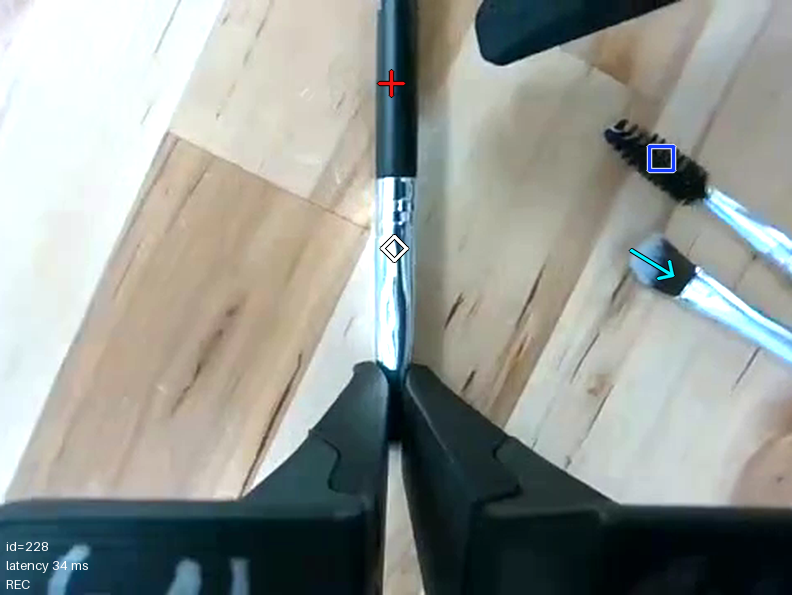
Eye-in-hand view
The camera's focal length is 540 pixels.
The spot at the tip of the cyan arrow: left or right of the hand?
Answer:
right
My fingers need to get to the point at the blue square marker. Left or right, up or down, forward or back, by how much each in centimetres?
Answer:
4.5 centimeters to the right / 4.7 centimeters up / 0.2 centimeters forward
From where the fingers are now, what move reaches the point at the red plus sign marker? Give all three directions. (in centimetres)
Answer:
0.4 centimeters to the left / 5.9 centimeters up / 0.4 centimeters back
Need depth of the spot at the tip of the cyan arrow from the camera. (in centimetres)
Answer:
9.9 centimeters
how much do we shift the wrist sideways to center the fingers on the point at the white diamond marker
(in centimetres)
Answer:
0.3 centimeters to the left
